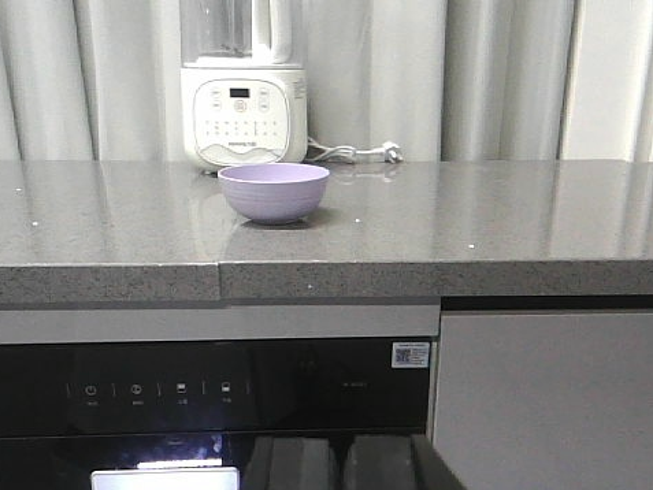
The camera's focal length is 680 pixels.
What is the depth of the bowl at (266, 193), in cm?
78.9
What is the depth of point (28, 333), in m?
0.698
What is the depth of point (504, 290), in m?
0.696
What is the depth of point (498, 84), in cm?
126.4
